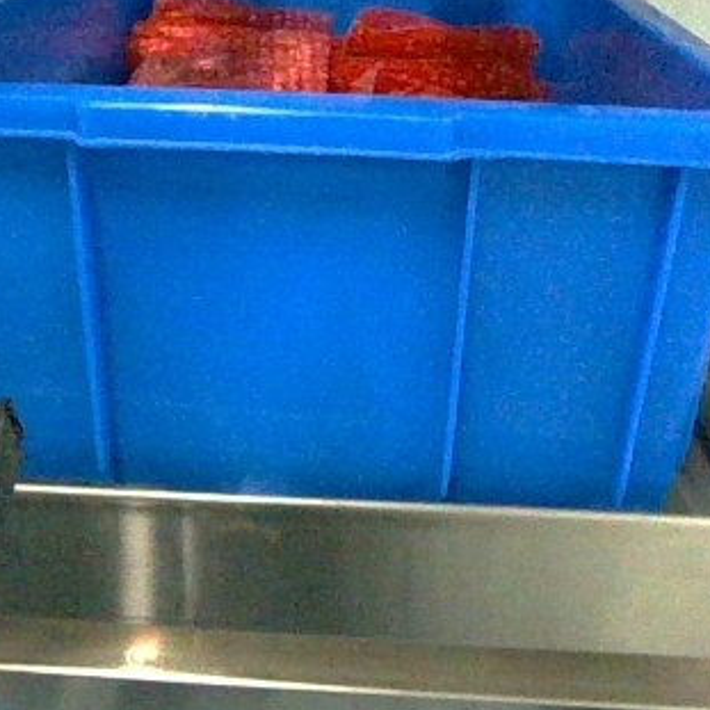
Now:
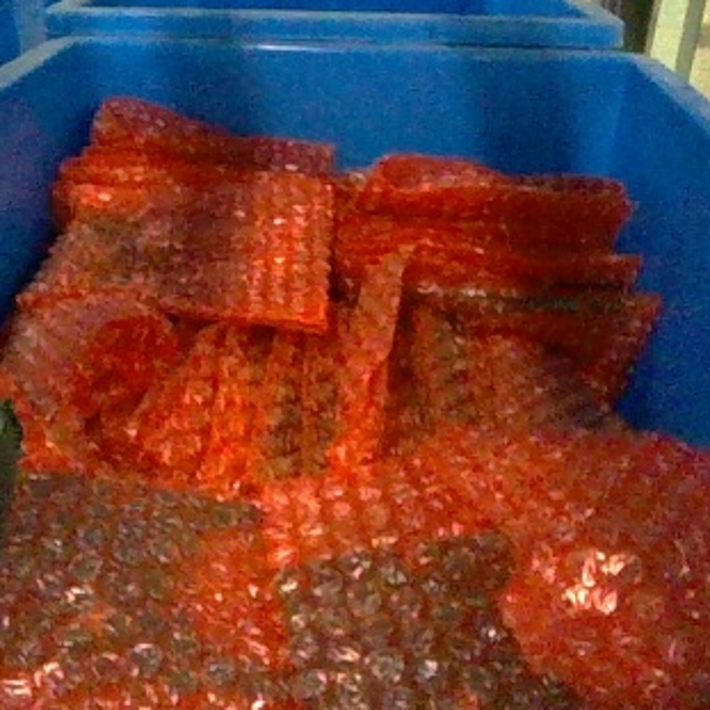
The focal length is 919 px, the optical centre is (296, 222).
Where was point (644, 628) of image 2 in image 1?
hidden
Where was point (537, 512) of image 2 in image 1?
hidden
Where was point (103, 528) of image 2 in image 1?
hidden
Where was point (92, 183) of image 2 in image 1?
[157, 37]
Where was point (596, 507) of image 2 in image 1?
hidden
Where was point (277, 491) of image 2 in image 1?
hidden
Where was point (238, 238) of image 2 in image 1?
[263, 63]
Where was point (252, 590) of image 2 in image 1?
hidden
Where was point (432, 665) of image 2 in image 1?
hidden
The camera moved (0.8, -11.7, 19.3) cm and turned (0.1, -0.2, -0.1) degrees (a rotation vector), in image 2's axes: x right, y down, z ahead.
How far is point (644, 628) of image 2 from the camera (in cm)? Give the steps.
Match in image 1: hidden, so can't triangulate
Estimated depth ≈ 22.6 cm
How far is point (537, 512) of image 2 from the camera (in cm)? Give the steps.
Match in image 1: hidden, so can't triangulate
Estimated depth ≈ 26.2 cm
